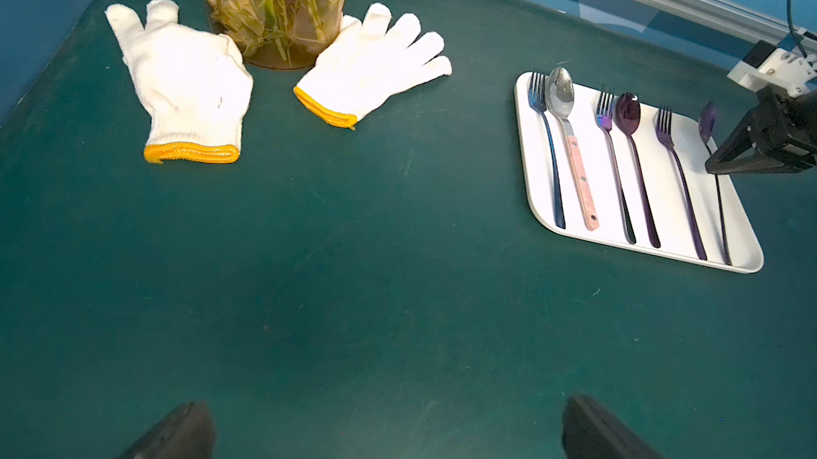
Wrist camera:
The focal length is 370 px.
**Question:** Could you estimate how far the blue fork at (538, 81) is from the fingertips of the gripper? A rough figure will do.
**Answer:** The separation between the fingertips and the blue fork at (538, 81) measures 44 cm.

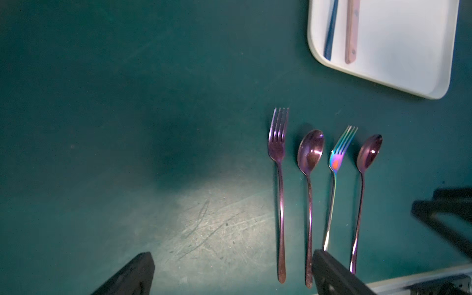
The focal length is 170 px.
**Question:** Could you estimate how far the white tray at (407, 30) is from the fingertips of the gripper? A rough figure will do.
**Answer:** The separation between the fingertips and the white tray measures 40 cm.

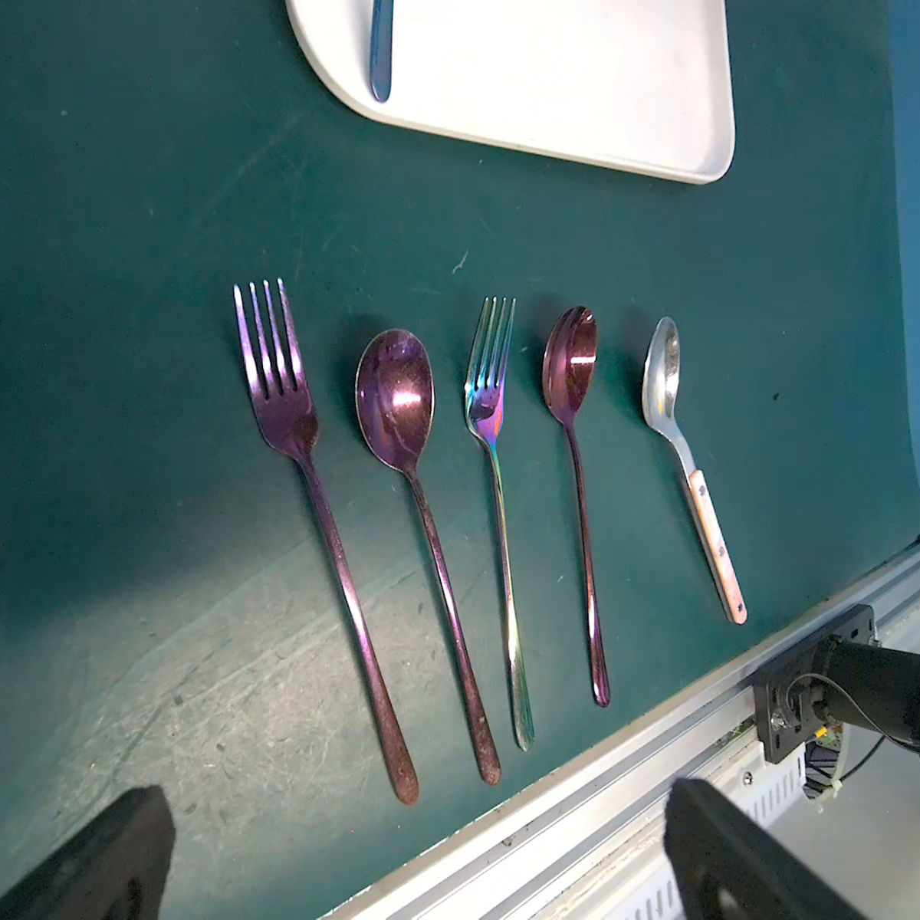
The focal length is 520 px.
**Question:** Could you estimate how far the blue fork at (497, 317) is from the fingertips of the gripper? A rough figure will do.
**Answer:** The separation between the fingertips and the blue fork at (497, 317) measures 21 cm.

